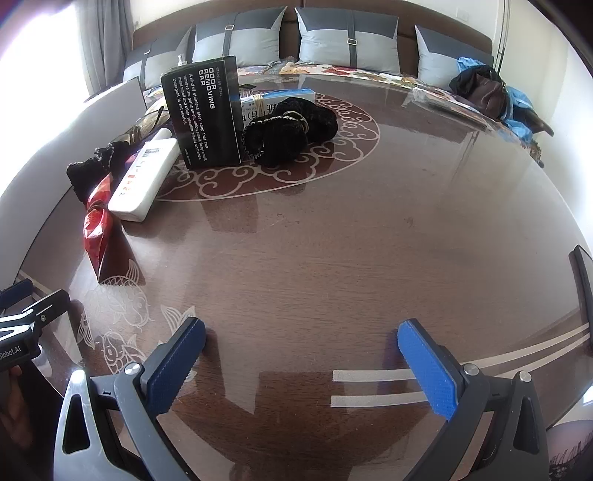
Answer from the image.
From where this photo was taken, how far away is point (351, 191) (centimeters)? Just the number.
17.3
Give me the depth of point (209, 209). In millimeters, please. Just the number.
163
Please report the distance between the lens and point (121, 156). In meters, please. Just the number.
0.186
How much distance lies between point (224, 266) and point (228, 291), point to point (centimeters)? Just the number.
1.8
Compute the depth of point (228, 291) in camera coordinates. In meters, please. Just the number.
0.125
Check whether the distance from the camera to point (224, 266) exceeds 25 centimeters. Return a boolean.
false
